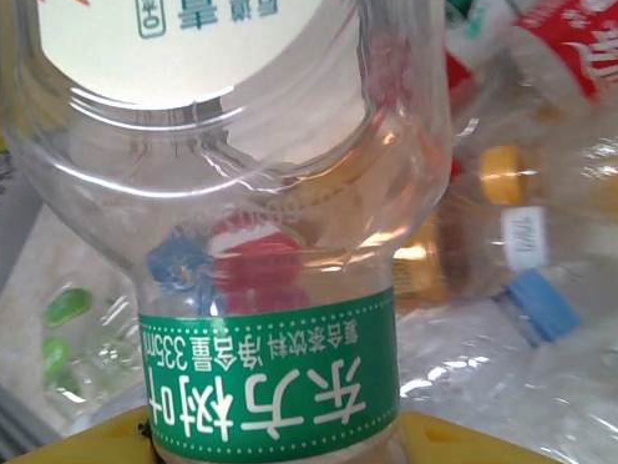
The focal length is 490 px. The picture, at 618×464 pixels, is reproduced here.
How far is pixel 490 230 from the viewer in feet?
0.778

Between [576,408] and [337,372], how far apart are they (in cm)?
20.4

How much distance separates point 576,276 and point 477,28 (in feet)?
0.469

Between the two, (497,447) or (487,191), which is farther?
(487,191)

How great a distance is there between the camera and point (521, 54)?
0.256 meters

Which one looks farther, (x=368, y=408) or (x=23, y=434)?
(x=23, y=434)

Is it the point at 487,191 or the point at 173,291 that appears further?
the point at 487,191

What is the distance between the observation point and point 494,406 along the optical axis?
0.241 metres

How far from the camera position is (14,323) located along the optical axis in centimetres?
58.2

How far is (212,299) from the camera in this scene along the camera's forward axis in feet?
0.211

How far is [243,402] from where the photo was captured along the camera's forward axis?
0.061 meters

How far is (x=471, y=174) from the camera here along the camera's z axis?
0.265 meters

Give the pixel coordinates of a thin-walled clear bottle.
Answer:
[233, 197]

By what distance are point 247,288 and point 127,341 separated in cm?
37.7

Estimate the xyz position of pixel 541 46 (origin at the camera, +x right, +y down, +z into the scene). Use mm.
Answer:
(111, -88, 243)

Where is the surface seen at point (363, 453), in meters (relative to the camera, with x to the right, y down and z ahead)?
(0.007, 0.030, 0.066)

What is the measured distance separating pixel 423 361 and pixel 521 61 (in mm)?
164

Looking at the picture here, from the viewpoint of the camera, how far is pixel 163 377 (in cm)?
6.5
